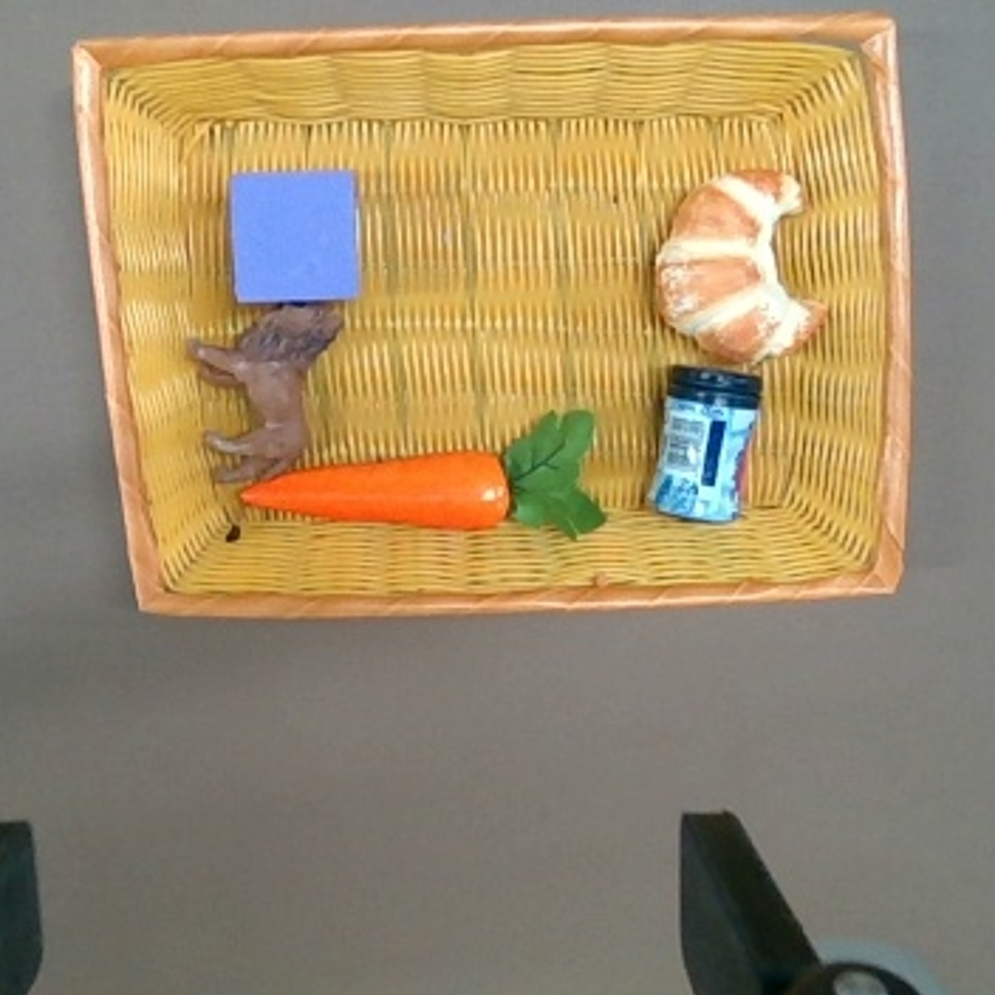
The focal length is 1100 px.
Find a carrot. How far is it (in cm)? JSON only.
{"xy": [464, 487], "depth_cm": 58.3}
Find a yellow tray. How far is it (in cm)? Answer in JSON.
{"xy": [527, 159], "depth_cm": 58.2}
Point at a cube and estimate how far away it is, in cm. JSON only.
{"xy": [295, 233], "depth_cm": 53.2}
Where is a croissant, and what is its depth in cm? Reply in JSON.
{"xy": [722, 289], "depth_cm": 55.7}
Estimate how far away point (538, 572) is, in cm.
58.0
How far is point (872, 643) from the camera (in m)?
0.62
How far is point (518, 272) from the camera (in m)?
0.59
